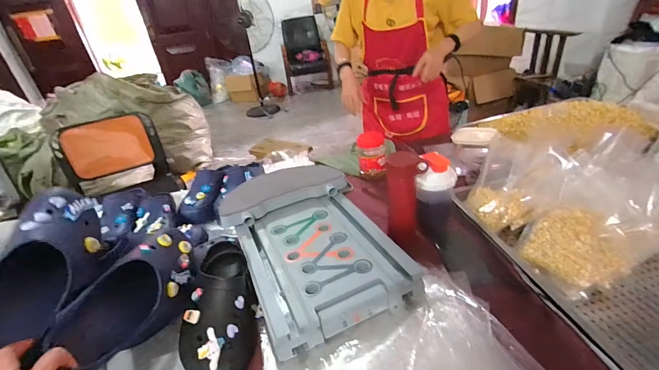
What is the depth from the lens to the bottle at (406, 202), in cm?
74.2
